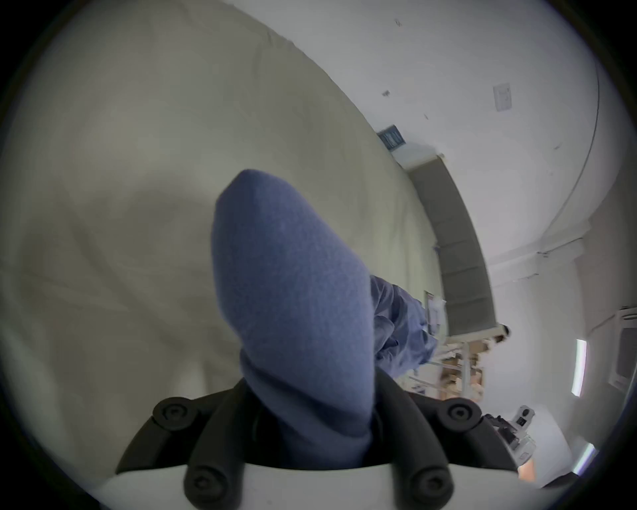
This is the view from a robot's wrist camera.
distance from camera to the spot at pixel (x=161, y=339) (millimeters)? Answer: 74 millimeters from the camera.
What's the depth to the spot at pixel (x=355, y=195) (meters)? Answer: Its depth is about 0.321 meters.
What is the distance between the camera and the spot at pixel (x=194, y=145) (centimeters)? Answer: 11.0 centimeters.
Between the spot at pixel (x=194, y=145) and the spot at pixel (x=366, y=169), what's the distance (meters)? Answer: Around 0.408 meters, point to point.
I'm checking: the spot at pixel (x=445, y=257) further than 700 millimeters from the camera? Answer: yes
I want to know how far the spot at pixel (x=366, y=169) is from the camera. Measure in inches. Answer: I'd say 16.9 inches.
